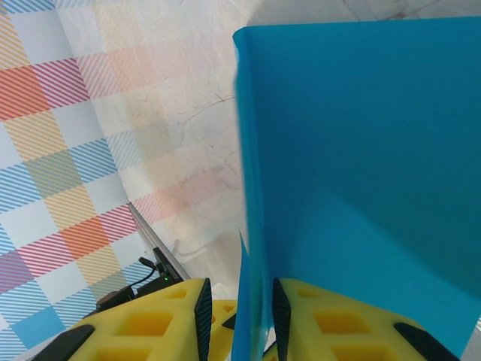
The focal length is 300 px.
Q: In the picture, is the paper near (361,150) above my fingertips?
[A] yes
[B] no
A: A
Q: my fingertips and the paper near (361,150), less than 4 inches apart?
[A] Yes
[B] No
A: A
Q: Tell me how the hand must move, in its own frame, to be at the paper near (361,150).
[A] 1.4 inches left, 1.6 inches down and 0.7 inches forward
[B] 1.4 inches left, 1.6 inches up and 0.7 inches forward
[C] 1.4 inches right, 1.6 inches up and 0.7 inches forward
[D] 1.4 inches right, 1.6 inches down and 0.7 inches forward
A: C
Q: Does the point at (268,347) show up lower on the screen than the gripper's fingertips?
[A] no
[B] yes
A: B
